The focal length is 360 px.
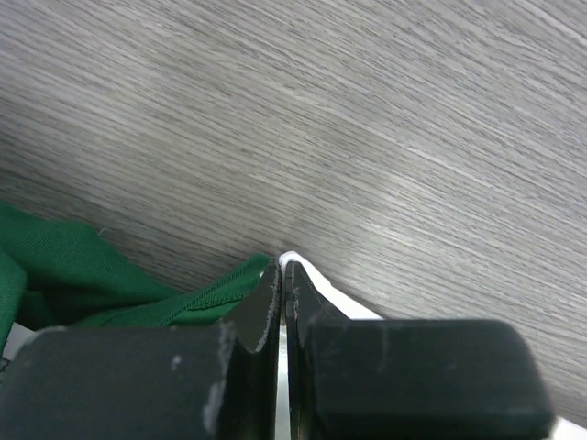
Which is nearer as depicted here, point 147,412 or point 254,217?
point 147,412

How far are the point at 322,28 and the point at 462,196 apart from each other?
0.301ft

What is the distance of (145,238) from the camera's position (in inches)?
5.88

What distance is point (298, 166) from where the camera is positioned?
5.83 inches

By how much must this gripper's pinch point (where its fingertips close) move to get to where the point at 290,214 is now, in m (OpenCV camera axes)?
(0.002, -0.021, 0.004)

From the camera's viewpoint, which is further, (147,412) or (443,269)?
(443,269)

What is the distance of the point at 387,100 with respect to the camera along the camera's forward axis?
14.5 centimetres

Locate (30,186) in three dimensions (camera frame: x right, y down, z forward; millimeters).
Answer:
(-103, -14, 140)

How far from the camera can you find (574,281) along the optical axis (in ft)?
0.575

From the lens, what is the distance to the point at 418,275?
16.6 cm

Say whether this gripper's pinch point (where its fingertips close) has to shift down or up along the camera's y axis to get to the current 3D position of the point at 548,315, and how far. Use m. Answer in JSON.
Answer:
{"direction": "down", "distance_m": 0.029}

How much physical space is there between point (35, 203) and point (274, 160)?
97 millimetres

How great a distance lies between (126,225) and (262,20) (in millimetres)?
97

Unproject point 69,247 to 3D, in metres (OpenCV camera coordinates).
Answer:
(-0.078, 0.009, 0.124)

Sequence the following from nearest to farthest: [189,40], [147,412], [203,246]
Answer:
[147,412]
[189,40]
[203,246]

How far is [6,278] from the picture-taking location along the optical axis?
0.331 ft

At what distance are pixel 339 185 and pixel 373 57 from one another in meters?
0.052

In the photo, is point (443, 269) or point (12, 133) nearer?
point (12, 133)

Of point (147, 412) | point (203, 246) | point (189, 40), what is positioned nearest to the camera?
point (147, 412)

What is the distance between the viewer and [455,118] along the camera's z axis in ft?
0.489

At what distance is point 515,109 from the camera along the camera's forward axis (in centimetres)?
15.1

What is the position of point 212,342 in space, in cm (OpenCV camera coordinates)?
(-0.8, 1.1, 3.3)

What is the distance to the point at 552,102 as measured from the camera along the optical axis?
0.151 metres

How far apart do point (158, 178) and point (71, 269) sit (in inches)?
1.81

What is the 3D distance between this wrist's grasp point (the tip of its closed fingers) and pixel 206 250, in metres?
0.035

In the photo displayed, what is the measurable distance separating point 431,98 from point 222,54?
0.085 m

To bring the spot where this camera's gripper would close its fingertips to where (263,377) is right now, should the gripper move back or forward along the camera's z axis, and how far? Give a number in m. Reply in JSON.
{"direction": "back", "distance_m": 0.099}
